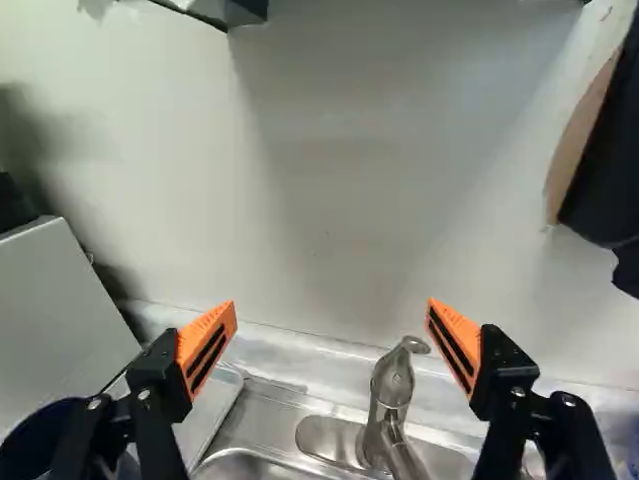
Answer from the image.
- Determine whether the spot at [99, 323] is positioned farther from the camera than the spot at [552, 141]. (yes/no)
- yes
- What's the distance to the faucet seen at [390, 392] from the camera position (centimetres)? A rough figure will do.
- 25 cm
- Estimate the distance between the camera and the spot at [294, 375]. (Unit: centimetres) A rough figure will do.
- 44 cm
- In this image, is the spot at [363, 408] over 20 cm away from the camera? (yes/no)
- yes
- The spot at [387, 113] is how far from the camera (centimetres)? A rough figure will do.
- 24 cm
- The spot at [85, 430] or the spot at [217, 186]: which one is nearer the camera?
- the spot at [85, 430]
